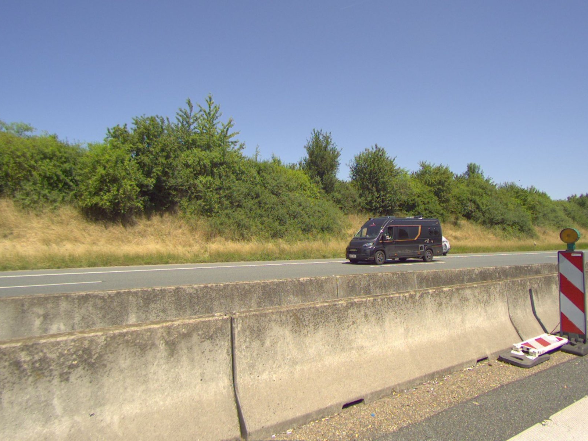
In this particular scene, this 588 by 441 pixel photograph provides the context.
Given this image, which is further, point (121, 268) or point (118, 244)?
point (118, 244)

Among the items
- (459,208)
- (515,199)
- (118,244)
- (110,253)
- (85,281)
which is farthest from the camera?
(515,199)

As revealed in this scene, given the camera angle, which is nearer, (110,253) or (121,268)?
(121,268)

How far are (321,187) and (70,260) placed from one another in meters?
23.2

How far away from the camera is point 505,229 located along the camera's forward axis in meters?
47.3

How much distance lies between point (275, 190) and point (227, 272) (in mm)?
17666

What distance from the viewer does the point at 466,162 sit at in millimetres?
67525

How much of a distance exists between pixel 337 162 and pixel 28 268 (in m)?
28.5

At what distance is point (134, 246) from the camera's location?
18.9 metres

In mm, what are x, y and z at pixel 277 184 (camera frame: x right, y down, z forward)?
(-1455, -2944, 30794)

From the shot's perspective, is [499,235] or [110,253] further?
[499,235]

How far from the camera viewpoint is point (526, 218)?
54626mm

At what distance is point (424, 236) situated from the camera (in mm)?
21062

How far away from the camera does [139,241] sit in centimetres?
2242

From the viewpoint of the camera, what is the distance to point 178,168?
27.3 m

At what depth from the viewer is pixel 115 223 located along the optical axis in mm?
23253

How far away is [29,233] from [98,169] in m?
5.18

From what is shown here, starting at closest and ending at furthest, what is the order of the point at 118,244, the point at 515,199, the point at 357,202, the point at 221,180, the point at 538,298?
the point at 538,298, the point at 118,244, the point at 221,180, the point at 357,202, the point at 515,199

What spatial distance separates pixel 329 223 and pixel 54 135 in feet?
77.9

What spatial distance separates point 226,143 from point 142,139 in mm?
6396

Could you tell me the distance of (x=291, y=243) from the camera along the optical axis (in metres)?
24.8

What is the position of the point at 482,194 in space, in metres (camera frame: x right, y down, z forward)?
(25.76, -3.42, 50.49)

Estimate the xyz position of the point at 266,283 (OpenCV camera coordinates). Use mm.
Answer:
(-792, 1751, 10435)
